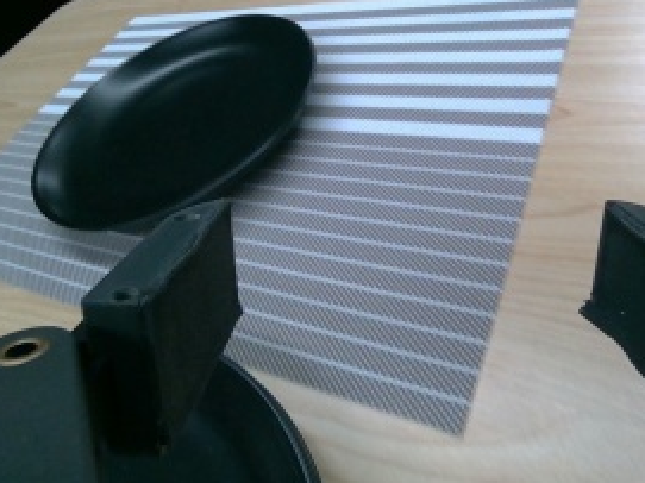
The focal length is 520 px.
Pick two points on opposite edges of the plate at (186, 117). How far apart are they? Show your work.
Physical span: about 20.1 cm
Opposite edges: (34, 197), (312, 58)
Apparent span = sqrt((312 - 34)^2 + (197 - 58)^2) = 311 px
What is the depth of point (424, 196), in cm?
27.2
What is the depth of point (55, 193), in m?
0.34
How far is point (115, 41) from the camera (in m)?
0.52
